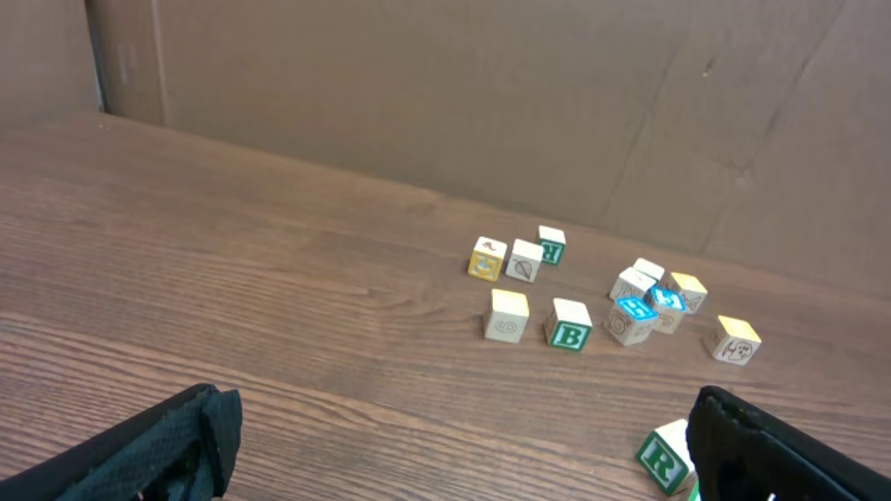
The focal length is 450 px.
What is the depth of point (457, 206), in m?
0.604
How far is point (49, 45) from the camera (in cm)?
59.3
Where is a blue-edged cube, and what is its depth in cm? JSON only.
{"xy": [632, 317], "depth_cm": 40.5}
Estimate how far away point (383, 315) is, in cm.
38.3
